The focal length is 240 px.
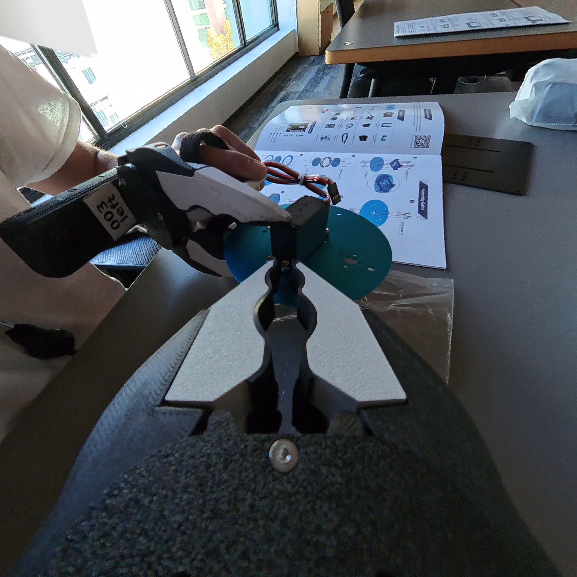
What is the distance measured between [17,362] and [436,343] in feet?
1.113

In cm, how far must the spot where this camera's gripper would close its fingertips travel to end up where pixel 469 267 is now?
18.5

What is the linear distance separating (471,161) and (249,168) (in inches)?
12.84

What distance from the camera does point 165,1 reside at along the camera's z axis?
1.861m

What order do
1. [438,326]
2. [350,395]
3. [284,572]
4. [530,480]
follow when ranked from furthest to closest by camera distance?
1. [438,326]
2. [530,480]
3. [350,395]
4. [284,572]

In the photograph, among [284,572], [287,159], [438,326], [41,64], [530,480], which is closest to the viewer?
[284,572]

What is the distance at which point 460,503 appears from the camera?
1.70 inches

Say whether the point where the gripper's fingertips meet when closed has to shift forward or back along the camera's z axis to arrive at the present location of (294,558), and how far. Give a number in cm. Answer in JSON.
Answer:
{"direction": "back", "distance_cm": 11.5}

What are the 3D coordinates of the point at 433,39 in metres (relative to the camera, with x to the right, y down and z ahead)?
(0.418, -0.716, 0.696)

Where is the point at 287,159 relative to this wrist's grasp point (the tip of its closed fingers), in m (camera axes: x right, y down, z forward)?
(0.000, -0.188, 0.228)

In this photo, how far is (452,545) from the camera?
0.127ft

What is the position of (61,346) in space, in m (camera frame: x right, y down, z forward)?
(-0.210, 0.054, 0.224)

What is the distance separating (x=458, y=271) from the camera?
226 mm

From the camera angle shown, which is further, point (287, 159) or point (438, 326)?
point (287, 159)

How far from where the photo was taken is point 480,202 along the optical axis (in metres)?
0.276

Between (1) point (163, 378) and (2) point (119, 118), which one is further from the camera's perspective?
(2) point (119, 118)

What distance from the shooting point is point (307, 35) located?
136.46 inches

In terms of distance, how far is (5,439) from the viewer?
0.184 m

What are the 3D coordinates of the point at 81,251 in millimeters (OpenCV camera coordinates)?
(-155, -27, 181)

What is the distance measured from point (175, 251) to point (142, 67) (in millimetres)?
2502

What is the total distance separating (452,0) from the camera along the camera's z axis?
1.017m

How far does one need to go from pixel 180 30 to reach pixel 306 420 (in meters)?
3.046

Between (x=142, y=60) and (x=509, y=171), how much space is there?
258.5cm

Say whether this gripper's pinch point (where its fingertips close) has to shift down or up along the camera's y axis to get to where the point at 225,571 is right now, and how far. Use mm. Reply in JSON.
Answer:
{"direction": "down", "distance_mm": 58}

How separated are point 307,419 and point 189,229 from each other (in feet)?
0.585

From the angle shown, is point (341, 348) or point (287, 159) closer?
point (341, 348)

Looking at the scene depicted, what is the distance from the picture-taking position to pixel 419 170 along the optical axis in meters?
0.320
